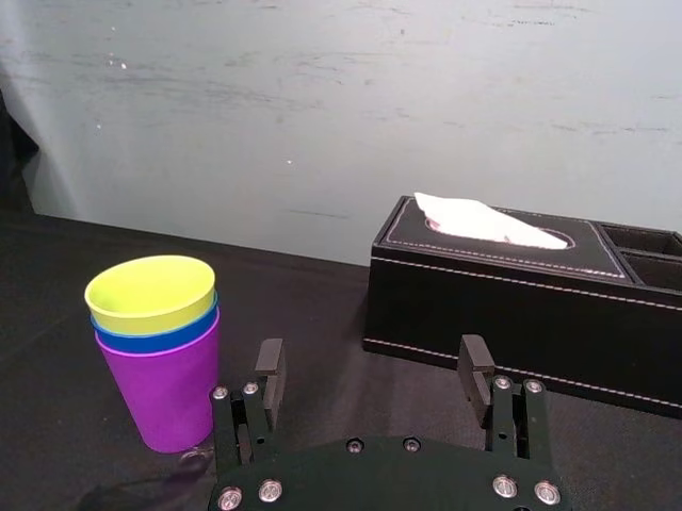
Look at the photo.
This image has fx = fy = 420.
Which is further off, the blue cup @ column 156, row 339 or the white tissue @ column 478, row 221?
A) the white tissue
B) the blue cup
A
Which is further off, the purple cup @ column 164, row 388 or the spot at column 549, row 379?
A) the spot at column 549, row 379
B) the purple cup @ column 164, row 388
A
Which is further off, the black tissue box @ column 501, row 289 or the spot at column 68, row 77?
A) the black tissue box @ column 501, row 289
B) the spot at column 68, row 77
B
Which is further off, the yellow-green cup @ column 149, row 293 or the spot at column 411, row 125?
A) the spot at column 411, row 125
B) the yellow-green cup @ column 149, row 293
A
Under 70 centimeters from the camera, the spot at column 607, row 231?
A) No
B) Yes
B
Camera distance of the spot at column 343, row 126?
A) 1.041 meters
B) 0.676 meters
B
